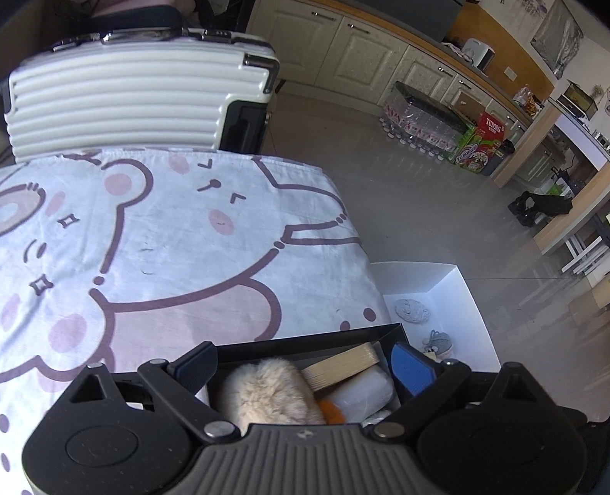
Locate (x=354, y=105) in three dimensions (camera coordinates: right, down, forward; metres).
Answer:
(0.247, -0.724, 1.318)

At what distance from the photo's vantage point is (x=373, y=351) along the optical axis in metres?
0.275

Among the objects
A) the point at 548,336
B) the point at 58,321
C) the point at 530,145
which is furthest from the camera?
the point at 530,145

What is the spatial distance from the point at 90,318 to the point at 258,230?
24.0cm

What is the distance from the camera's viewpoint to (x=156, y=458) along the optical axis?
4.2 cm

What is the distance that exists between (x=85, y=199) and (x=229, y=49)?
1.003 ft

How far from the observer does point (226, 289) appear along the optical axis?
31.3 centimetres

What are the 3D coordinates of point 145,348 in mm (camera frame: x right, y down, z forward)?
(-158, 96, 240)

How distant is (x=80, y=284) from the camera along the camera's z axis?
251 mm

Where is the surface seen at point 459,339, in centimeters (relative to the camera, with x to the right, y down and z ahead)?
(34.8, 19.9, 55.5)

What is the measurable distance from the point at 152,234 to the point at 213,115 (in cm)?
22.0

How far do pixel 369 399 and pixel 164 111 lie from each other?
1.571ft

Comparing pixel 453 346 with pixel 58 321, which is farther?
pixel 453 346

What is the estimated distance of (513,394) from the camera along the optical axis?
70 millimetres

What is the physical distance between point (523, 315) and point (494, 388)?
1062 mm

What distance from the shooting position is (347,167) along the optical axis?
932mm

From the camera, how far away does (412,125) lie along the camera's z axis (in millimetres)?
1182

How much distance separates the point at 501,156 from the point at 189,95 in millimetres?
1771

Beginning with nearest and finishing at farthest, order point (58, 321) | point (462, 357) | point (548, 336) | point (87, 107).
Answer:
point (58, 321), point (87, 107), point (462, 357), point (548, 336)

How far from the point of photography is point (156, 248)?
314 mm

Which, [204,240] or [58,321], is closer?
[58,321]

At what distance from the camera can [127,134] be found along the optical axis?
0.385m
